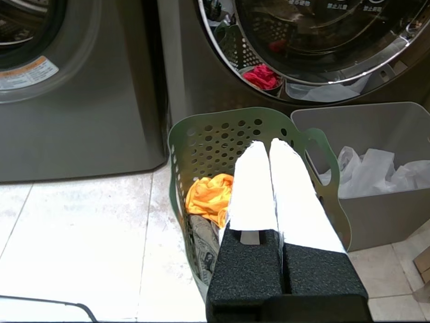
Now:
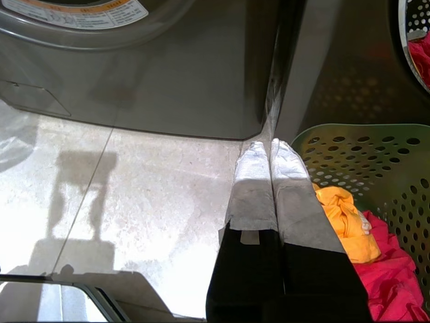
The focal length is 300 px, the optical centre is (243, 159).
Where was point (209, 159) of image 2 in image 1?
[126, 190]
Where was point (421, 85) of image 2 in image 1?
[247, 84]
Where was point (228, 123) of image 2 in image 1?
[135, 153]
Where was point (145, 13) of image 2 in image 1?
[56, 69]
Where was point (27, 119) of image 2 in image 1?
out of view
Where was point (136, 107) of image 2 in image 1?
[54, 153]
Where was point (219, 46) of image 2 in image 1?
[114, 84]
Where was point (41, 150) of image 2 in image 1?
out of view
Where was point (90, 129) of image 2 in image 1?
[10, 188]
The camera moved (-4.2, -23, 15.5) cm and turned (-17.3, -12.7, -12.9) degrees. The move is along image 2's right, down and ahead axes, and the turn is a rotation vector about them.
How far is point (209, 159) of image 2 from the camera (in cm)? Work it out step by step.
Same point in image 1: (126, 190)
Lens distortion: small
Corrected for the turn = (126, 190) rotated by (17.3, 12.7, 12.9) degrees = (202, 81)
Parallax in y = 81 - 159 = -78 px
Pixels from centre = 81 - 159 = -78 px
Depth = (focal length * move down - pixels from centre * move ahead) / parallax = (300 * (-23) - (-78) * 15.5) / (-78) = (-6900 - (-1209)) / (-78) = -5691 / (-78) = 73.0 cm
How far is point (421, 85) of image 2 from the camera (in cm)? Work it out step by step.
Same point in image 1: (247, 84)
Lens distortion: small
Corrected for the turn = (247, 84) rotated by (17.3, 12.7, 12.9) degrees = (351, -17)
Parallax in y = -17 - 85 = -102 px
Pixels from centre = -17 - 159 = -176 px
Depth = (focal length * move down - pixels from centre * move ahead) / parallax = (300 * (-23) - (-176) * 15.5) / (-102) = (-6900 - (-2728)) / (-102) = -4172 / (-102) = 40.9 cm
